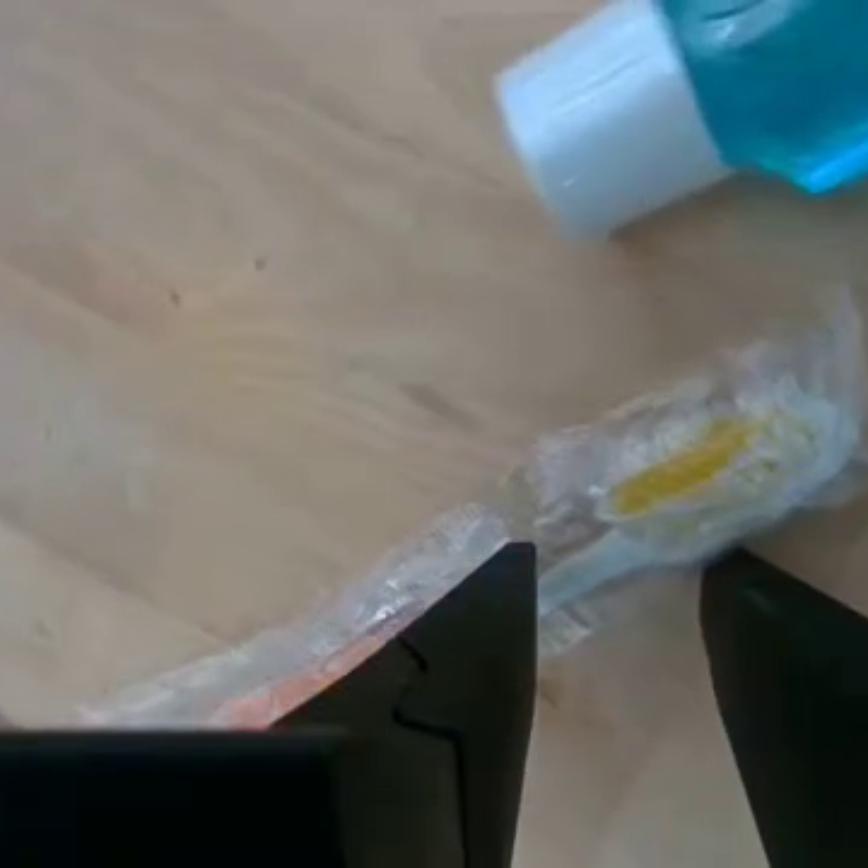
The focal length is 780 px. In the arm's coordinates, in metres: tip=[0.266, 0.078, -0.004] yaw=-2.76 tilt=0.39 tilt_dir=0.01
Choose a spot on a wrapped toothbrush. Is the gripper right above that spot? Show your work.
Wrapped toothbrush: at (698, 459)
Where the gripper would land: (618, 571)
Error right in the image ~ 0.010 m
Error up in the image ~ 0.017 m
Image right, in the arm's axes = (cos(yaw), sin(yaw)) = (cos(-2.76), sin(-2.76)) = (-0.928, -0.372)
Image up, in the arm's axes = (-sin(yaw), cos(yaw)) = (0.372, -0.928)
Move = error right * image right + error up * image up = 0.010 * (-0.928, -0.372) + 0.017 * (0.372, -0.928) = (-0.003, -0.019) m
New position = tip + move = (0.266, 0.078) + (-0.003, -0.019) = (0.263, 0.059) m
Distance to move = sqrt((-0.003)**2 + (-0.019)**2) = 0.019 m
Lined up (within 0.02 m)? 0.019 < 0.02, so yes
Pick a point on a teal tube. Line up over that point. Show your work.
Teal tube: at (857, 88)
Where the gripper would land: (618, 571)
Error right in the image ~ 0.026 m
Error up in the image ~ 0.060 m
Image right, in the arm's axes = (cos(yaw), sin(yaw)) = (cos(-2.76), sin(-2.76)) = (-0.928, -0.372)
Image up, in the arm's axes = (-sin(yaw), cos(yaw)) = (0.372, -0.928)
Move = error right * image right + error up * image up = 0.026 * (-0.928, -0.372) + 0.060 * (0.372, -0.928) = (-0.002, -0.065) m
New position = tip + move = (0.266, 0.078) + (-0.002, -0.065) = (0.264, 0.013) m
Distance to move = sqrt((-0.002)**2 + (-0.065)**2) = 0.065 m
Lined up already (within 0.02 m)? 0.065 >= 0.02, so no
